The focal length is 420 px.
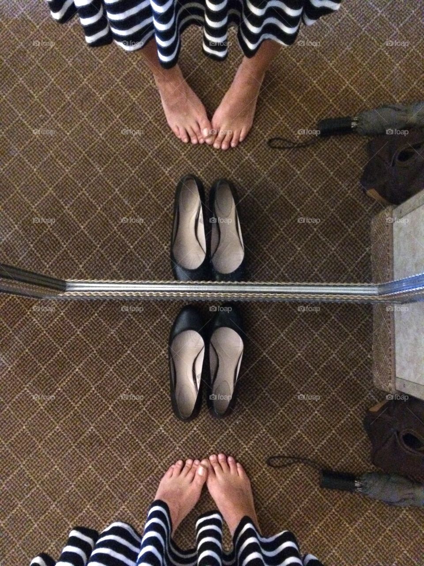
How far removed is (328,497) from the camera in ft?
3.56

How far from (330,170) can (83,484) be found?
3.49 ft

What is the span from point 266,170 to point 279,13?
1.61 feet

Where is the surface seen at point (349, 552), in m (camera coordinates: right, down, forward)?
(0.35, 0.69, 1.07)

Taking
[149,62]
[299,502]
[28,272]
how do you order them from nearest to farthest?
1. [28,272]
2. [149,62]
3. [299,502]

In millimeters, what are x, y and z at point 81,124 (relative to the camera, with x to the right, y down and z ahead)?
(-365, -442, 1161)

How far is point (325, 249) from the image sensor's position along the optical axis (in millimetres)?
1126

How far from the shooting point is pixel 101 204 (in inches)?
45.0

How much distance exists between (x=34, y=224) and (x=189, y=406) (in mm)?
645

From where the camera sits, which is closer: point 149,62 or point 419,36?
point 149,62

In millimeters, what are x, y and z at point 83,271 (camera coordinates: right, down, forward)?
(-350, -31, 1137)

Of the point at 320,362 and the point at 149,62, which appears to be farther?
the point at 320,362

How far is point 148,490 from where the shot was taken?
1.09 meters

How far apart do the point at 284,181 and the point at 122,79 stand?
54 cm

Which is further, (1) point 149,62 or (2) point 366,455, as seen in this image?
(2) point 366,455

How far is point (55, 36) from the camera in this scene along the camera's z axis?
3.88 ft

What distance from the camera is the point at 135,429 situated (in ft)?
3.61

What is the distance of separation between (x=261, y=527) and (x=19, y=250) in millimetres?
979

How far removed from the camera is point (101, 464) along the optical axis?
1094mm

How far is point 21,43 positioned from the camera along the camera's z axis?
46.6 inches

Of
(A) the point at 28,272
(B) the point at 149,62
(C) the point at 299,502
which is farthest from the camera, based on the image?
(C) the point at 299,502

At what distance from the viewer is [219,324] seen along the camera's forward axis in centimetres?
108

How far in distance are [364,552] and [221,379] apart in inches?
22.6
